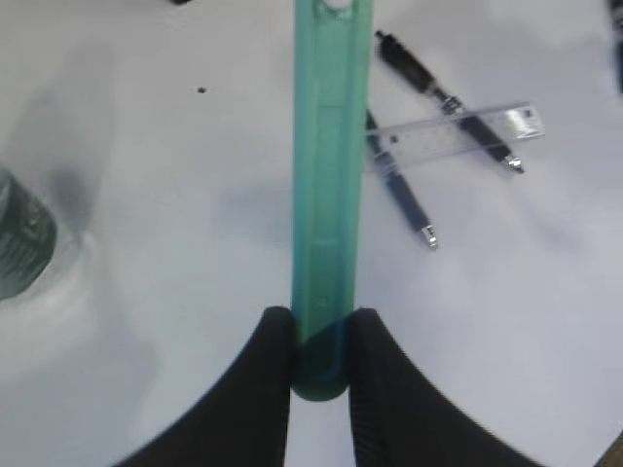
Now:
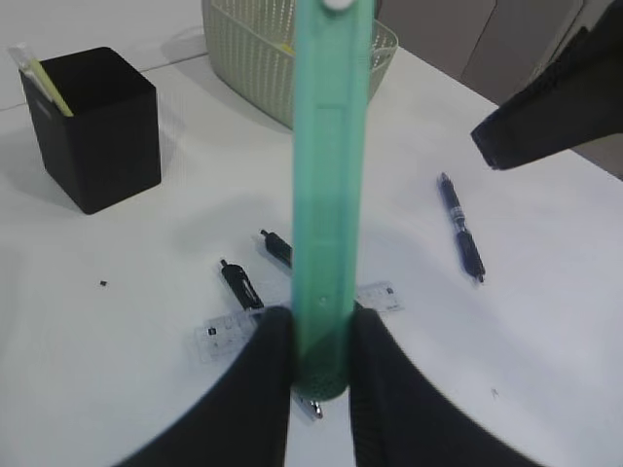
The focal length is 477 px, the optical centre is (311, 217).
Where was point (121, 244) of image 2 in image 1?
[216, 46]
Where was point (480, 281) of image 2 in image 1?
out of view
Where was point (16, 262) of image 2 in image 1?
[107, 62]
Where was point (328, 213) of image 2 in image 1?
moved
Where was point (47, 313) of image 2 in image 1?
[148, 122]
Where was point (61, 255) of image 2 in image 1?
[154, 56]
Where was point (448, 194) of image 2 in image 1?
out of view
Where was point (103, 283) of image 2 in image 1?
[201, 91]
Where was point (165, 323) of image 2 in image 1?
[273, 140]
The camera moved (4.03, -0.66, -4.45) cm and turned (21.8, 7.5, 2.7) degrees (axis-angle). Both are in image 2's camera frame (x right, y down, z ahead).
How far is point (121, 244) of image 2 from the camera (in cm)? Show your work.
Match in image 1: (216, 46)
Lens distortion: small
With the camera's turn undone = (216, 46) rotated by (-21.8, -7.5, -2.7) degrees = (152, 238)
Shift in x = 152 − 121 = 31 px
Pixels from centre = 152 − 311 = -159 px
Depth = (focal length × move right − pixels from centre × move ahead) ÷ shift = (477 × 4.03 − (-159) × (-4.45)) ÷ 31 = (1922.31 − 707.55) ÷ 31 = 1214.76 ÷ 31 = 39.2 cm
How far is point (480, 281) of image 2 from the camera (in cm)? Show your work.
Match in image 1: out of view, so can't triangulate
Estimated depth ≈ 43.9 cm
